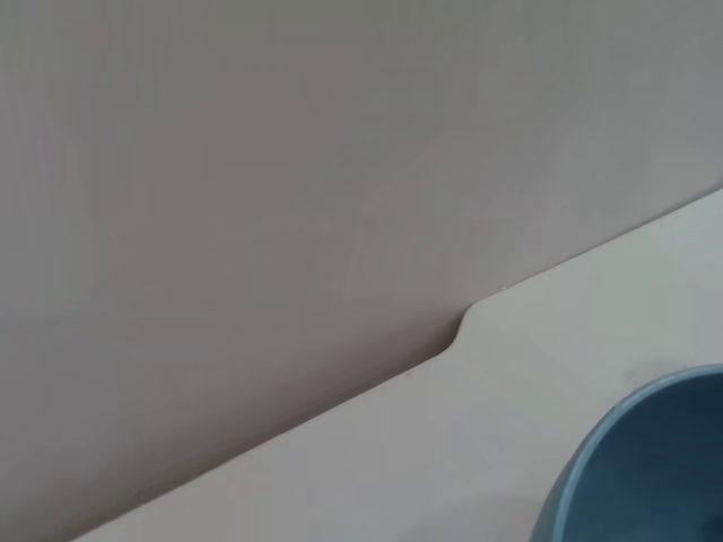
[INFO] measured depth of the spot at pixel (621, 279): 50.7cm
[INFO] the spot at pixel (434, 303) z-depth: 43.3cm
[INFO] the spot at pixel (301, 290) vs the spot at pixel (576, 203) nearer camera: the spot at pixel (301, 290)
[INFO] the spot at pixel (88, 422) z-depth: 30.6cm
